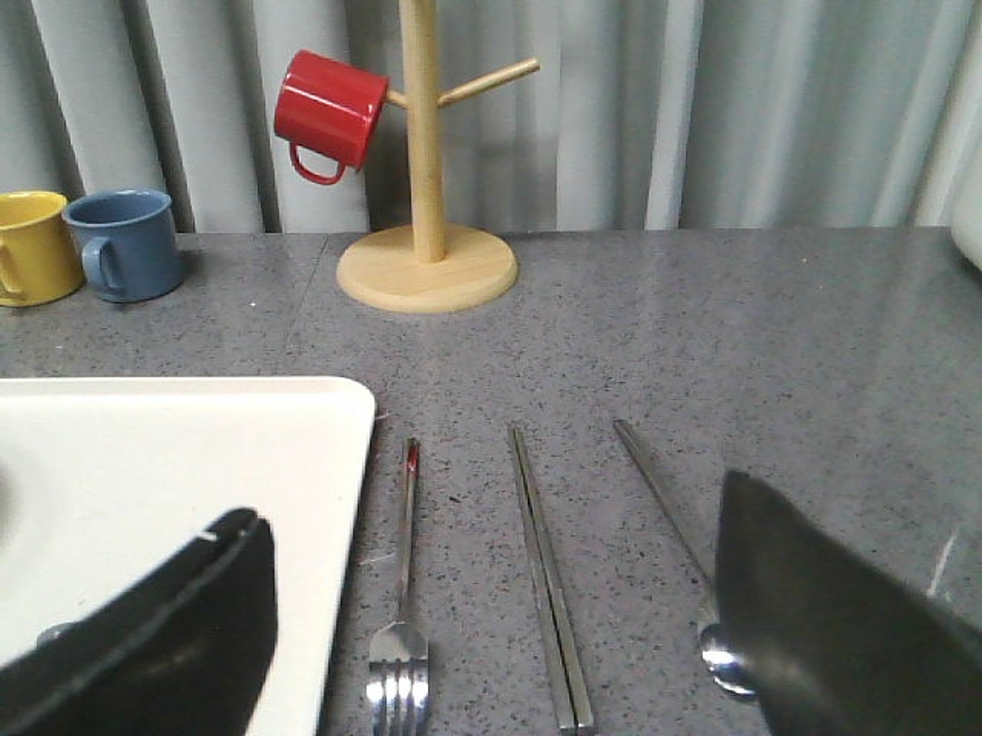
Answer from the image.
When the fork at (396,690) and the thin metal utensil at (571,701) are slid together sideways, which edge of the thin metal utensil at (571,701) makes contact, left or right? left
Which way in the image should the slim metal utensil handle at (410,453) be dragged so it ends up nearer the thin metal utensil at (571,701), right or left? right
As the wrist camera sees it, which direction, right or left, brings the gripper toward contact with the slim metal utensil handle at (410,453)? left
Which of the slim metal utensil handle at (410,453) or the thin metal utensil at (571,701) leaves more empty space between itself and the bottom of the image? the slim metal utensil handle
